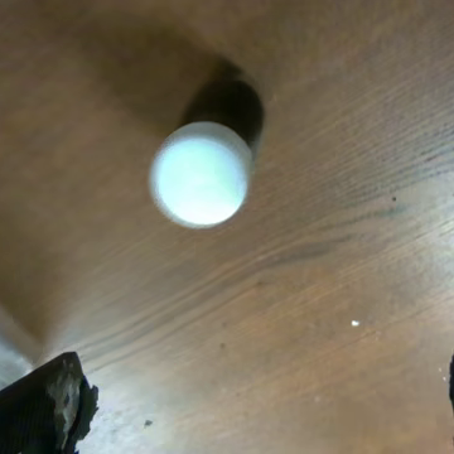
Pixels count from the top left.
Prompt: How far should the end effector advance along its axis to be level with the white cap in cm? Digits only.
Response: 4.4

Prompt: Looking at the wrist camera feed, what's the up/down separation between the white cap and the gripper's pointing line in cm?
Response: up: 3.8

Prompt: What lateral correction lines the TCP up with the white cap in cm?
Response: left: 1.4

